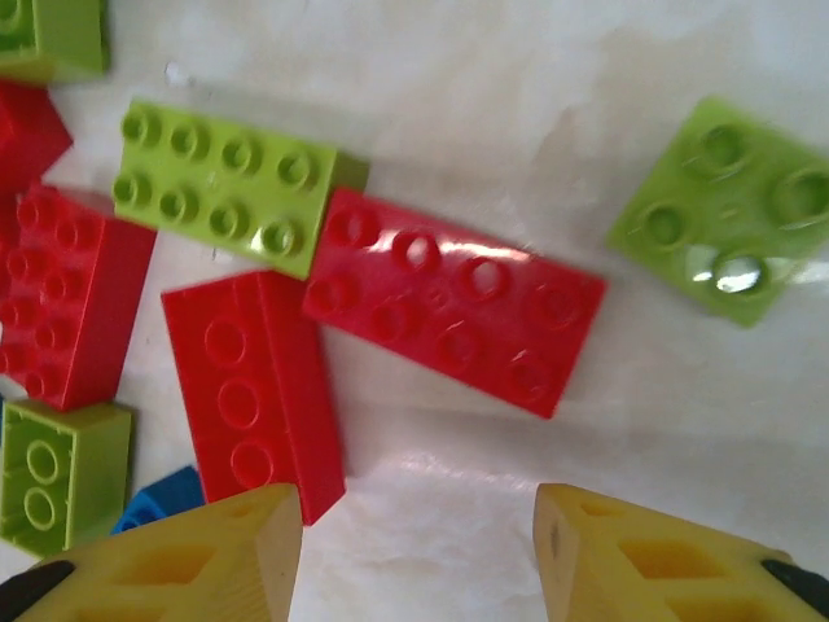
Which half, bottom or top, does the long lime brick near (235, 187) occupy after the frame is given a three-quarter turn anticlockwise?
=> Top
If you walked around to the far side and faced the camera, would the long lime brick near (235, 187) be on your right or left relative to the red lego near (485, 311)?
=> Right
